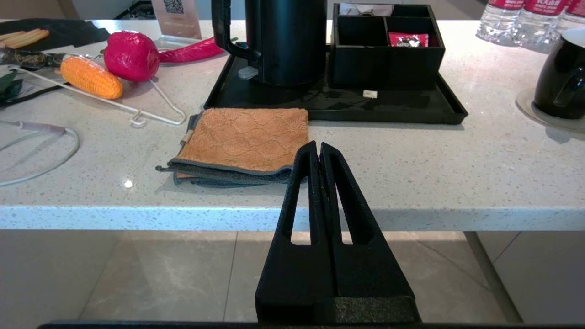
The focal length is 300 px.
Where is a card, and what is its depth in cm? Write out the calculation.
Location: (176, 14)
Endpoints: (156, 19), (198, 19)
Apparent size = 198 − 156 = 42 px
Physical size ≈ 9.0 cm
Depth = focal length × physical size ÷ apparent size = 300 × 9.0 ÷ 42 = 64.3 cm
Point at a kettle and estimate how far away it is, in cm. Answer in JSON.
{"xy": [286, 40], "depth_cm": 42.9}
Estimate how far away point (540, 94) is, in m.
0.424
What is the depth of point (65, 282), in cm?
100.5
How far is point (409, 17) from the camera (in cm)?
49.6
